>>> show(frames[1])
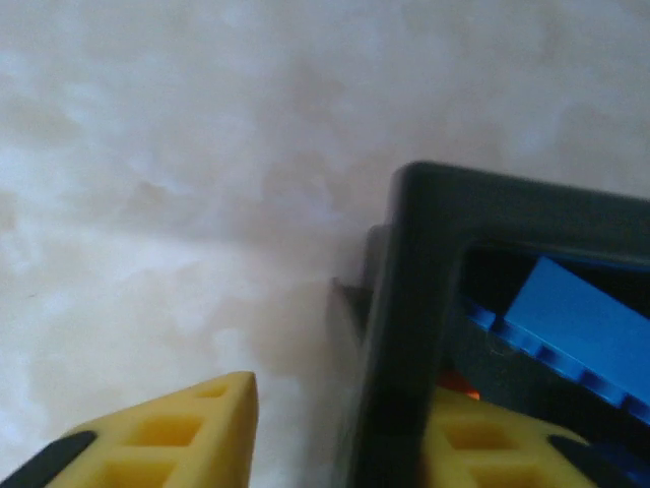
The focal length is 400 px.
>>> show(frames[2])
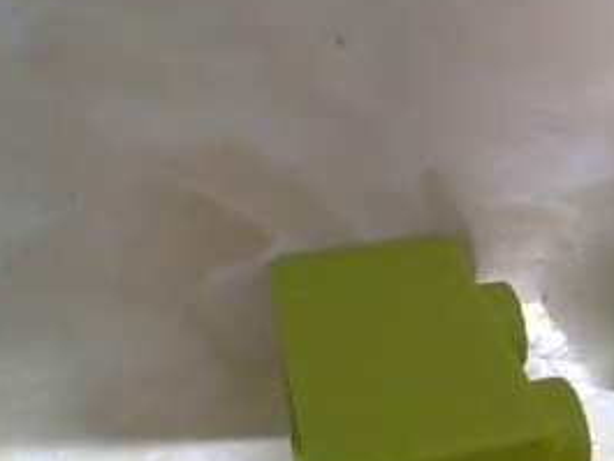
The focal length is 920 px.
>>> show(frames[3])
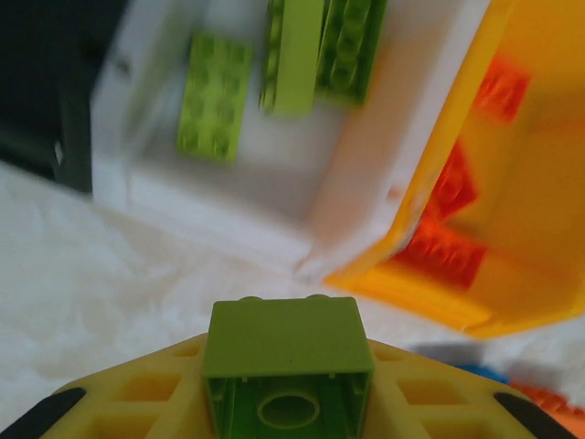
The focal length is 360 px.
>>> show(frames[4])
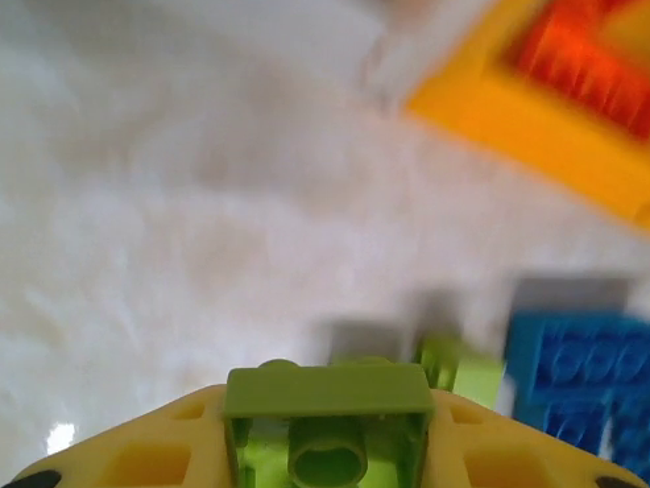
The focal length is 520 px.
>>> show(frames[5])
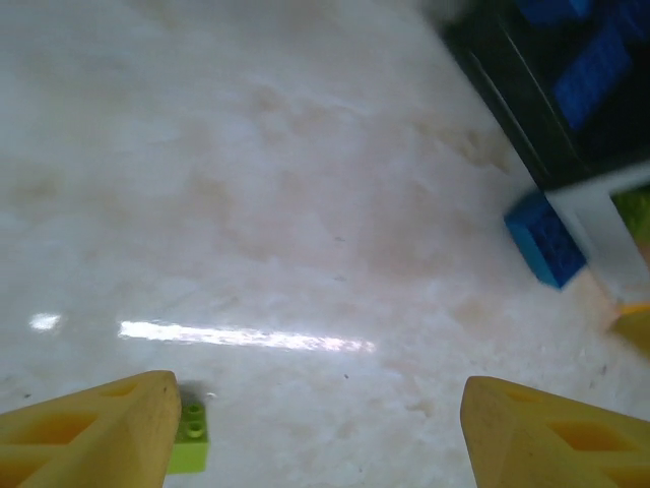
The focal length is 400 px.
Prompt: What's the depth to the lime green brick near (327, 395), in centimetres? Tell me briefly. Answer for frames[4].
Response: The z-distance from the camera to the lime green brick near (327, 395) is 7.7 centimetres.

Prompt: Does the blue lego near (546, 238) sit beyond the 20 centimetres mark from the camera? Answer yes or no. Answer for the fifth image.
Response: yes

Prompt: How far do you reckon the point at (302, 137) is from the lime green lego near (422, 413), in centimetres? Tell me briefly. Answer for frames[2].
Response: From the point at (302, 137) to the lime green lego near (422, 413) it is 3.0 centimetres.

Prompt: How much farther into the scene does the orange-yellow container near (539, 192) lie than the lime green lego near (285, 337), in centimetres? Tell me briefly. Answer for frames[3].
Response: Depth-wise, the orange-yellow container near (539, 192) exceeds the lime green lego near (285, 337) by 14.4 centimetres.

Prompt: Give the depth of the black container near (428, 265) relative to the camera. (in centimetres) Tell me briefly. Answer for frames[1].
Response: From the lens, the black container near (428, 265) is about 5.6 centimetres away.

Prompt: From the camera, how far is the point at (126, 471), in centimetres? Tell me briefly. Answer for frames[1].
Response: From the lens, the point at (126, 471) is about 5.9 centimetres away.

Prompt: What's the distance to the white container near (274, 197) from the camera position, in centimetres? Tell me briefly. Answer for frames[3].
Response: The camera sees the white container near (274, 197) at a depth of 21.8 centimetres.

